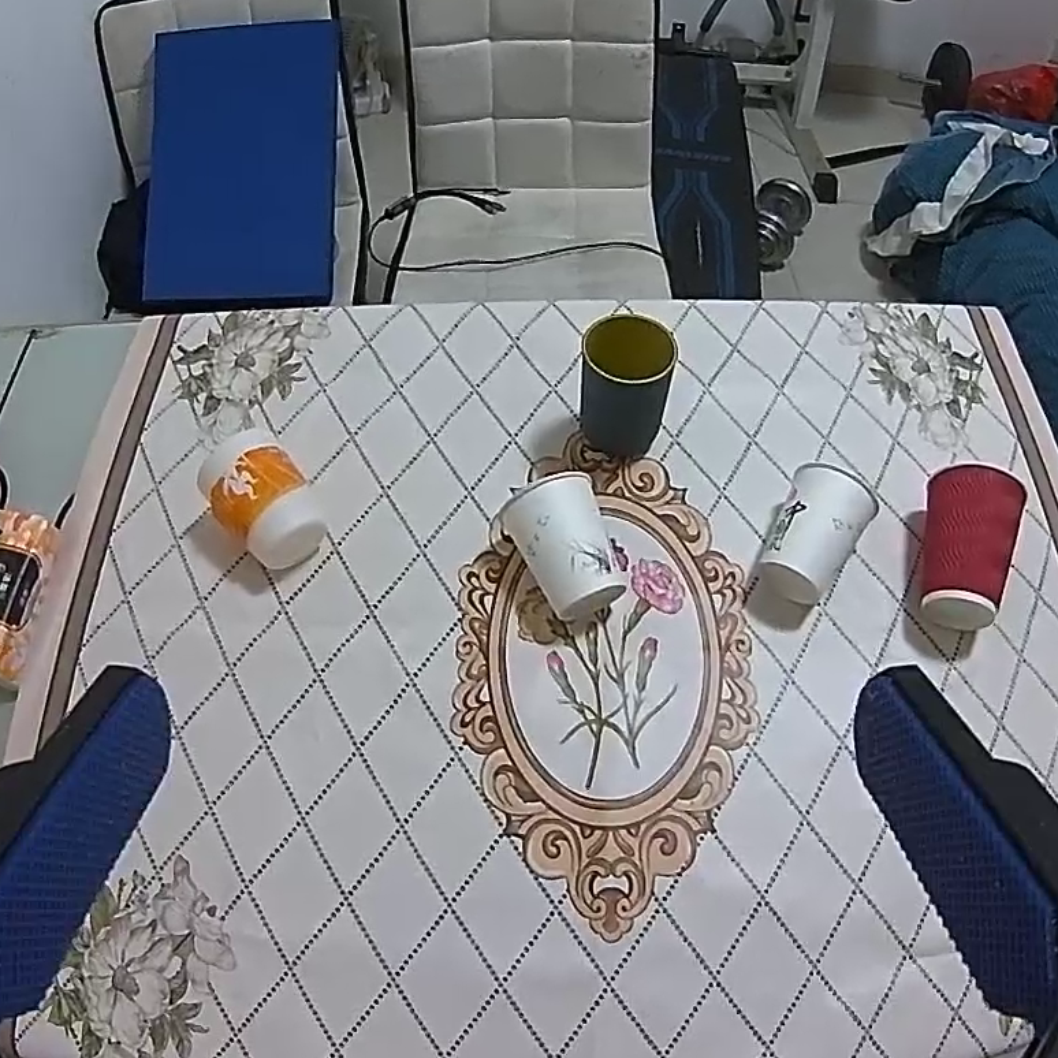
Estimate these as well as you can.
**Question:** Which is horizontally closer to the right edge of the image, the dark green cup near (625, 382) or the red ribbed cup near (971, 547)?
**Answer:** The red ribbed cup.

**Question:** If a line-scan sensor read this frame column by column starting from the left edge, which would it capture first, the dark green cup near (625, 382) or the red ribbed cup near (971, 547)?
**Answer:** The dark green cup.

